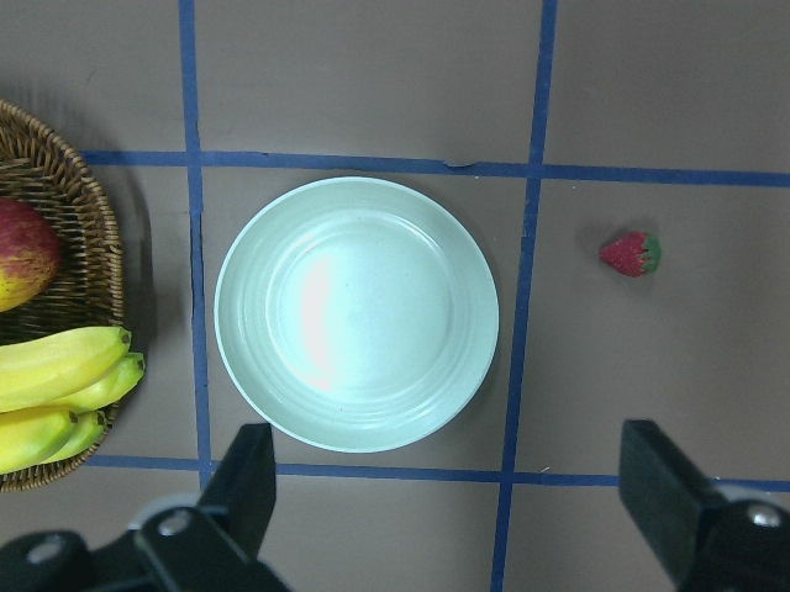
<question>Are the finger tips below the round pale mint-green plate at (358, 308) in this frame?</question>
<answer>Yep.</answer>
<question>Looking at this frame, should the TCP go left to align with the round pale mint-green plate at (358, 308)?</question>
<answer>Yep.</answer>
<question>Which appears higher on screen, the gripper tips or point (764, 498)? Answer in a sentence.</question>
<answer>The gripper tips are higher in the shot.</answer>
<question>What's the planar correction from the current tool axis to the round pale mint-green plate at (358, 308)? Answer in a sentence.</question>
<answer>Shift 5.1 cm left and 2.6 cm down.</answer>
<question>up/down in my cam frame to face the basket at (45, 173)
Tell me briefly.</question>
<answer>Up, in the camera frame.</answer>
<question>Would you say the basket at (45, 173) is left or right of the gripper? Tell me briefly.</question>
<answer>Left, no doubt.</answer>
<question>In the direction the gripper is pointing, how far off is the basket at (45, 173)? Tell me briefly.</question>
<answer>25.1 cm in the pointing direction.</answer>
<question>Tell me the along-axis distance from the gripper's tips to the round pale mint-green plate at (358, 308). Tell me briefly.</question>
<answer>25.9 cm.</answer>
